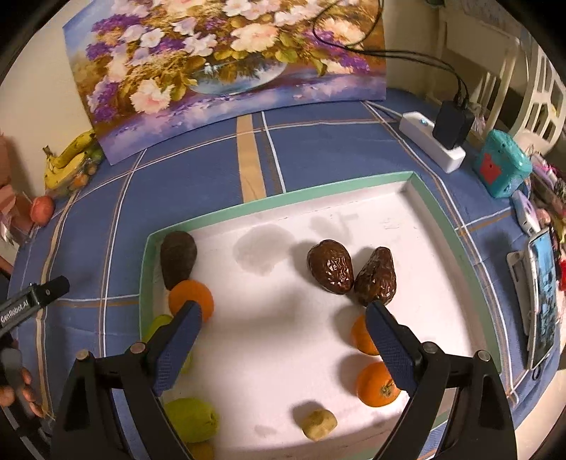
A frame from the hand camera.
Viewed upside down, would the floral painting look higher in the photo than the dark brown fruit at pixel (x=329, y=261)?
no
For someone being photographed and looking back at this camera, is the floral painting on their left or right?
right
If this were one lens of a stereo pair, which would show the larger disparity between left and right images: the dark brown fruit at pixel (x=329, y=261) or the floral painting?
the dark brown fruit
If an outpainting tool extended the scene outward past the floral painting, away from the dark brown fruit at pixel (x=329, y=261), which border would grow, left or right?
left
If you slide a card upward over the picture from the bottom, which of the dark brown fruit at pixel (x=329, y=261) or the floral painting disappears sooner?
the dark brown fruit
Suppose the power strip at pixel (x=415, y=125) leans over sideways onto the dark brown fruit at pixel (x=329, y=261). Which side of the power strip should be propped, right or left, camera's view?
left
